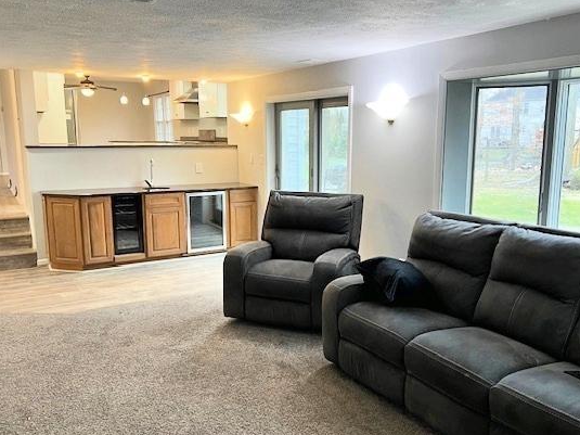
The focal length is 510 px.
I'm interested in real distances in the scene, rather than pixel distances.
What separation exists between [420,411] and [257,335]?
1.56 m

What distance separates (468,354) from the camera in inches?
93.0

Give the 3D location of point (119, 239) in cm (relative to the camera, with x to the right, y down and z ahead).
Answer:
(-199, 25, 600)

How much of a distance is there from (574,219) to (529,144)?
0.67 metres

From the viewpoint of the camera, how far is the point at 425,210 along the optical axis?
428 centimetres

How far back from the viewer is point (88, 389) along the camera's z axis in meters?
3.02

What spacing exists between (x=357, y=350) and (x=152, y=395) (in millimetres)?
1212

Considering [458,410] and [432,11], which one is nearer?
[458,410]

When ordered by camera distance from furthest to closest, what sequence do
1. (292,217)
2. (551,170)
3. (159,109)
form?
(159,109) > (292,217) > (551,170)

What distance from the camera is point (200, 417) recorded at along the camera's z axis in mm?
2705

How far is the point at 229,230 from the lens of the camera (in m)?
6.70

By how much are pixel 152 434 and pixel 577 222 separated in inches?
131

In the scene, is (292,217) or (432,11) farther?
(292,217)

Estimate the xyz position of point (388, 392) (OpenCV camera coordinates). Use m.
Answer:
(0.54, 0.96, 2.76)

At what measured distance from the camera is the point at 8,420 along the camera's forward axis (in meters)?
2.70

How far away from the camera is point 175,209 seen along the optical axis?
623 centimetres

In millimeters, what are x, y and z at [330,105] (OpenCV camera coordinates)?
(448, -1241, 5628)

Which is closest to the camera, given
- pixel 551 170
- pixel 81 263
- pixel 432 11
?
pixel 432 11

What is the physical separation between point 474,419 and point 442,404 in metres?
0.18

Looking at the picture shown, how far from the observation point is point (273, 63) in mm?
5374

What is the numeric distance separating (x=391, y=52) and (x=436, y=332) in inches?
110

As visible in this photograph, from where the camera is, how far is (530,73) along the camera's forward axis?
11.7 ft
